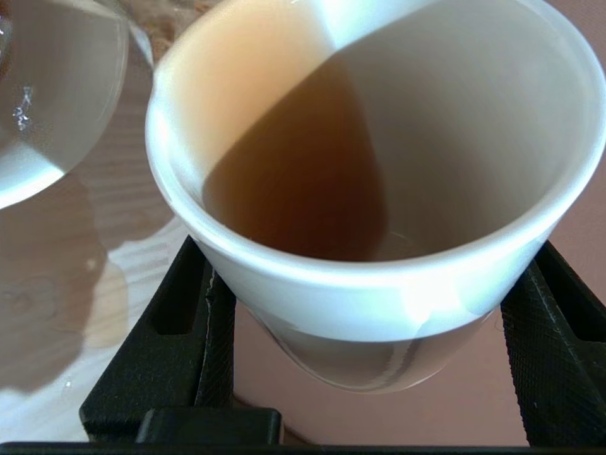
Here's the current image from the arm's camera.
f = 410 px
Given the point at (x=422, y=138) and the point at (x=141, y=241), return the one closer to the camera.
Answer: point at (x=422, y=138)
From this vantage point, how far off is the point at (x=380, y=170) (centimeters)?
Answer: 13.7
What's the depth to the point at (x=16, y=41) (centimeters)?
Answer: 13.0
What distance separates the point at (x=50, y=424) from the camera (centimeters)?
Answer: 23.1
